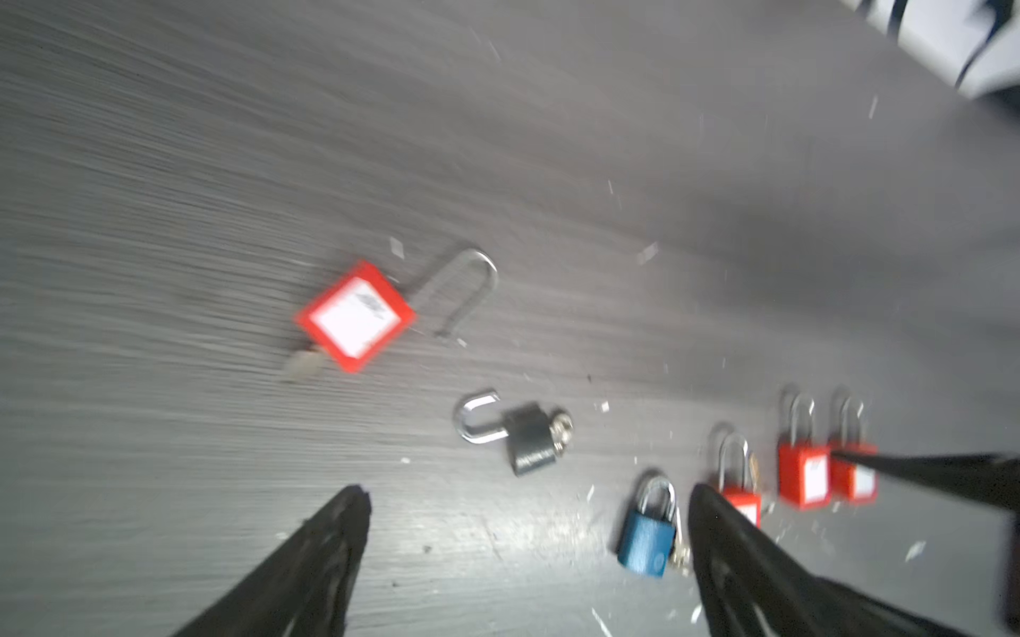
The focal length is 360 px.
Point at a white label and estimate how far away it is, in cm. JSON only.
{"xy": [356, 317], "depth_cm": 19.1}
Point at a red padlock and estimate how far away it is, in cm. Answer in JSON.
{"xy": [802, 456], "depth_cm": 30.6}
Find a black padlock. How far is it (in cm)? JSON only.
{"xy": [536, 432], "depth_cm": 24.0}
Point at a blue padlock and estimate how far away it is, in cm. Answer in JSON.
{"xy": [649, 534], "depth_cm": 25.4}
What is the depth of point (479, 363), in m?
0.23
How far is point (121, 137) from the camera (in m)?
0.18
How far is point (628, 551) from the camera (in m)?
0.25
